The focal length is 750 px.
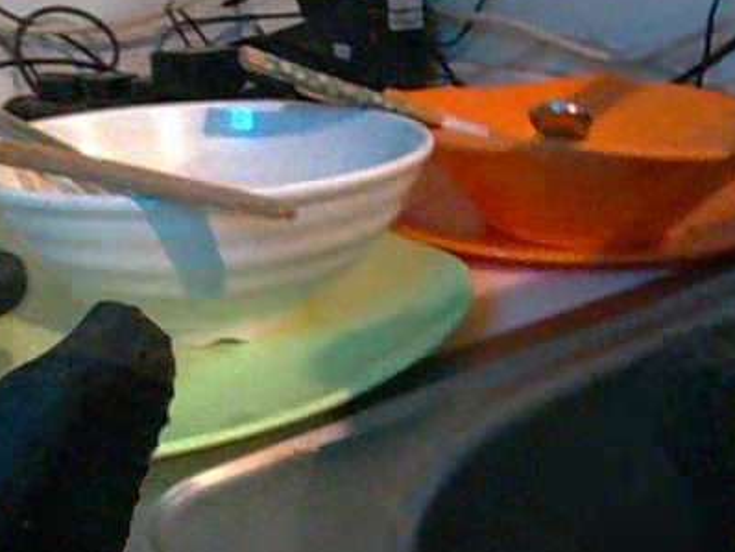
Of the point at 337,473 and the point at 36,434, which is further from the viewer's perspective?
the point at 337,473

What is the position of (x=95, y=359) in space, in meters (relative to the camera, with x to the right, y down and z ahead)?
(-0.030, 0.009, 0.080)

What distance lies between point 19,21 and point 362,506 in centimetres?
65.6

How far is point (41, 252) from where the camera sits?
0.665 feet

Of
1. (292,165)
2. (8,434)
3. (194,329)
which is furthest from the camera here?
(292,165)

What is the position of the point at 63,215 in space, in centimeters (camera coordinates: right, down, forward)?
(-7.8, -1.6, 18.9)

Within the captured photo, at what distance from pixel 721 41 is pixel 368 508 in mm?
407

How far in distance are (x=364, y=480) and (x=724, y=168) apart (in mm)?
186

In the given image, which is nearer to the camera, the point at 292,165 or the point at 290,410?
the point at 290,410

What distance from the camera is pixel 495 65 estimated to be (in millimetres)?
648

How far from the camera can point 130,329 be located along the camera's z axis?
91 millimetres

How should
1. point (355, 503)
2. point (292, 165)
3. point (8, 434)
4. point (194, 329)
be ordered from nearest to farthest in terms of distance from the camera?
1. point (8, 434)
2. point (355, 503)
3. point (194, 329)
4. point (292, 165)

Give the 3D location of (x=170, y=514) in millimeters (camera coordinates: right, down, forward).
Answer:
(-48, 57, 178)

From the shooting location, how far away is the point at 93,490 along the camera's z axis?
0.074 meters

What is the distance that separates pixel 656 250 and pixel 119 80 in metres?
0.443

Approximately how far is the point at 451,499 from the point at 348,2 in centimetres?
53.9

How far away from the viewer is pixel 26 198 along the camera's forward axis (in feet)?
0.624

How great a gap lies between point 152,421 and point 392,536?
101 mm

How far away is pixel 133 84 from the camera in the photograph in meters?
0.587

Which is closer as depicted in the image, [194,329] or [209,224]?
[209,224]

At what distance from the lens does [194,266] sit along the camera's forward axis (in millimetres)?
202

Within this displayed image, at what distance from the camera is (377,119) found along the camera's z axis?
29.4cm

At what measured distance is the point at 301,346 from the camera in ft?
0.772
